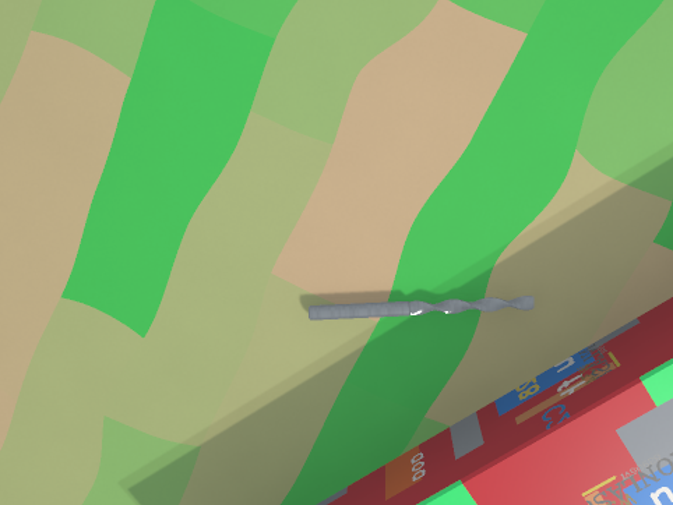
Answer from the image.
camera depth of the point at 312,55: 197 mm.
distance from camera to the point at 599,495: 190 mm.
the point at 506,163 distance from lens: 201 mm.
3D dist the point at 506,163 to the point at 264,89: 61 mm.
the point at 609,239 z distance from camera: 204 mm.
the point at 492,169 depth (from camera): 201 mm.
the point at 460,275 depth estimate: 208 mm.
